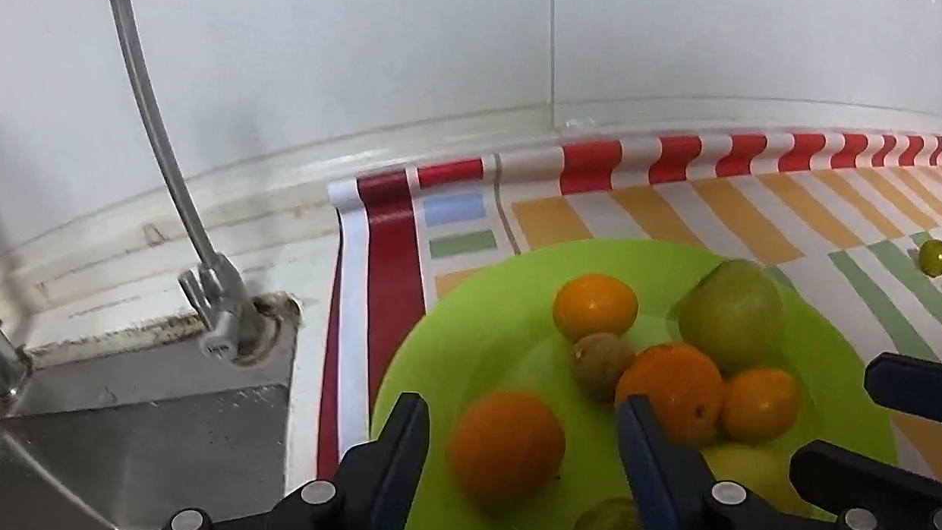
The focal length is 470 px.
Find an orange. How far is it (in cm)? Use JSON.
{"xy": [505, 450], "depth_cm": 14.1}
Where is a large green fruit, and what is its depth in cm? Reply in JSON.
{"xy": [732, 316], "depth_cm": 17.5}
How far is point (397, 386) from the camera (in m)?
0.18
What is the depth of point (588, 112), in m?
0.31
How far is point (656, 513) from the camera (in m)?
0.08
